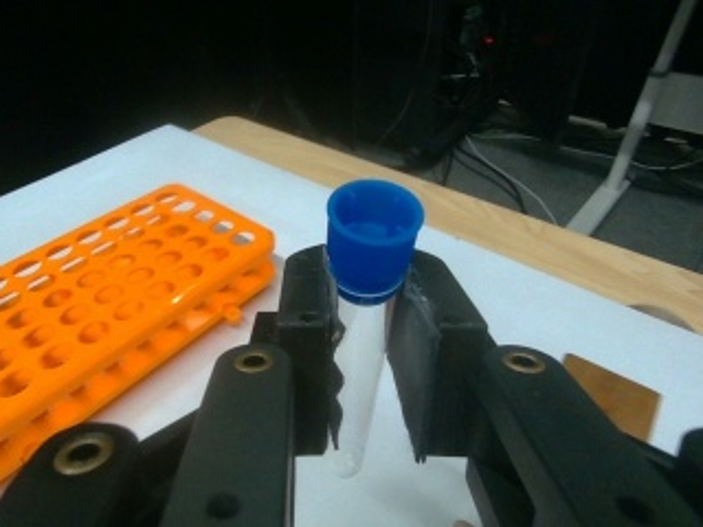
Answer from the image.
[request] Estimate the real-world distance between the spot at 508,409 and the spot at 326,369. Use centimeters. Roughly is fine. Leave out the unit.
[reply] 3
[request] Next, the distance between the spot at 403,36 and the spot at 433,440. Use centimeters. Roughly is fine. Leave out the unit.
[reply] 151
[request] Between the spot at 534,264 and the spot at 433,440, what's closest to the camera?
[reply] spot at 433,440
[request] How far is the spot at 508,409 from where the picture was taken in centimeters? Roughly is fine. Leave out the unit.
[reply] 6
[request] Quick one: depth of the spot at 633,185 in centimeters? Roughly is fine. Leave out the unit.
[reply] 169
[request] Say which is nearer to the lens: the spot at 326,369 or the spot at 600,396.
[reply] spot at 326,369
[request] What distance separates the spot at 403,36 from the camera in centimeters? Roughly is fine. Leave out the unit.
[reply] 141
